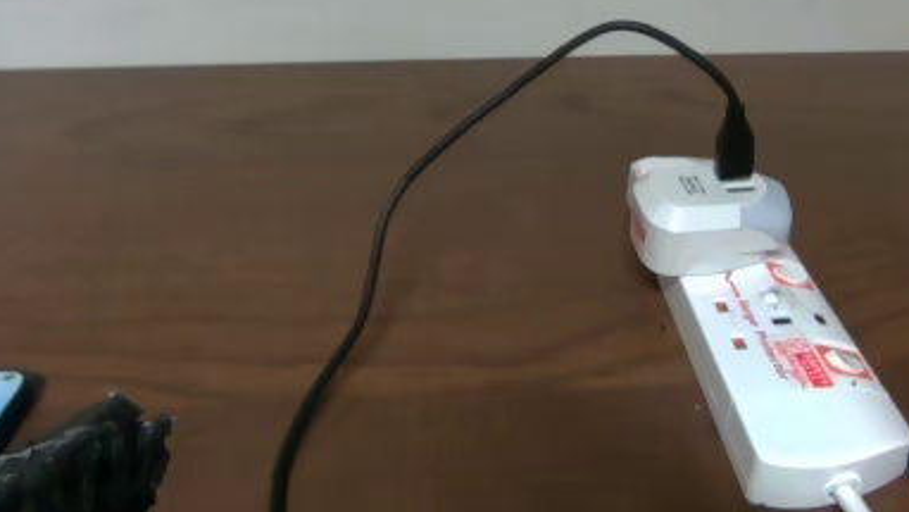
Q1. how wide would u say the power strip is
[metres] Roughly is fine.
A1. To grasp the power strip, the gripper must open about 0.07 meters.

